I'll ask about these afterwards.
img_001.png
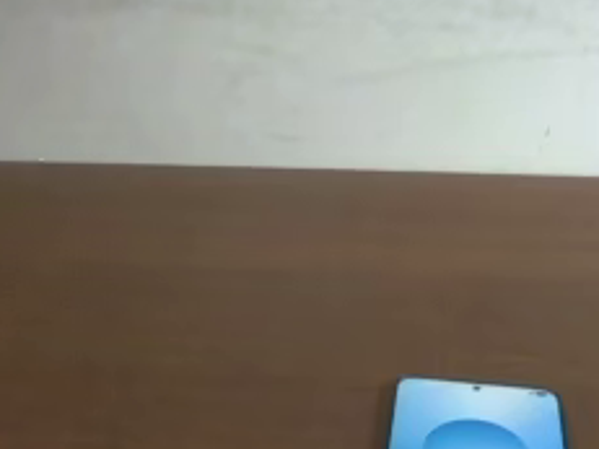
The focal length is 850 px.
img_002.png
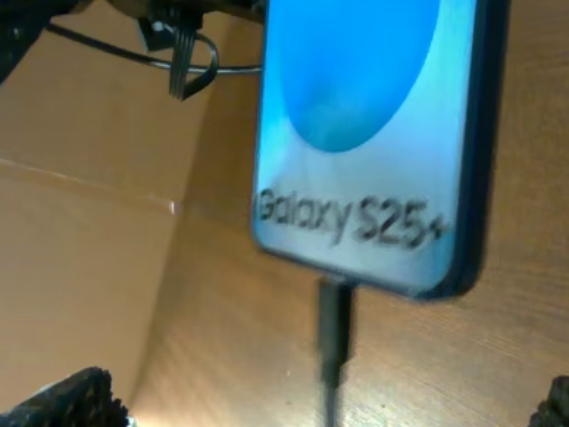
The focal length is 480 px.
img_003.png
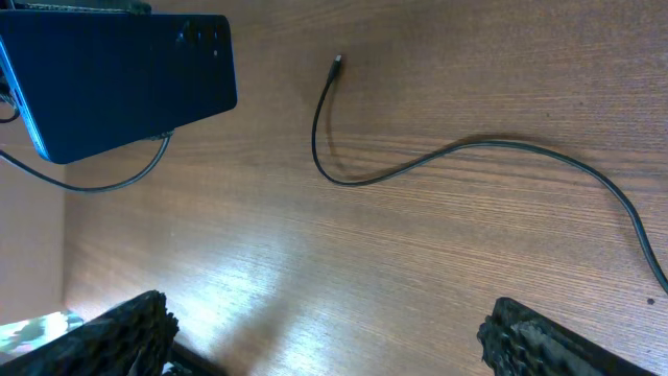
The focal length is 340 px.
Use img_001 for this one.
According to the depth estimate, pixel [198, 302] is 18.5 inches from the camera.
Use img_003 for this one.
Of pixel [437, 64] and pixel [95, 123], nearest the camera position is pixel [95, 123].
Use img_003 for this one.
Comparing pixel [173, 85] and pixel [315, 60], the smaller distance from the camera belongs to pixel [173, 85].
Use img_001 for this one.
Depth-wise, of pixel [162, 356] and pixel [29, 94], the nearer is pixel [162, 356].
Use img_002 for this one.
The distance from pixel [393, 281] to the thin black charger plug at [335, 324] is 1.1 inches.
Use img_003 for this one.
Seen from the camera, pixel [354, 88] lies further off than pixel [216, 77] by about 4.1 inches.
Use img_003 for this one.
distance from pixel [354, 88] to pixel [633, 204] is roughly 10.5 inches
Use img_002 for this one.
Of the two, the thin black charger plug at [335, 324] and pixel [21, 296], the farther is pixel [21, 296].
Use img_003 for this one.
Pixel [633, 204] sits 9.7 inches from the camera.
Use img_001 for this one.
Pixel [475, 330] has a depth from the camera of 17.4 inches.
